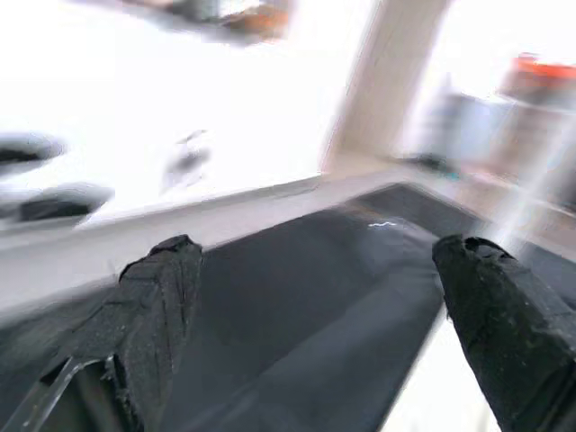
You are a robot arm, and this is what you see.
Input: What is the Euclidean distance between the point at (439, 248) and the point at (47, 309)?
A) 20.6 inches B) 38.5 inches C) 11.1 inches
Output: C
Input: What is the Euclidean distance between the point at (540, 284) and the point at (463, 316)?
A) 0.7 inches B) 1.2 inches
Output: A
Input: What is the Euclidean distance between the point at (338, 339) and the point at (157, 344)?
A) 31.3 inches B) 18.2 inches C) 10.6 inches D) 53.9 inches
Output: C
Input: Who is nearer to the camera, the point at (157, 344) or the point at (338, 339)?
A) the point at (157, 344) B) the point at (338, 339)
Output: A
Input: Need depth of the point at (463, 316) from the camera.
A) 5.2 inches B) 2.2 inches C) 3.4 inches
Output: C
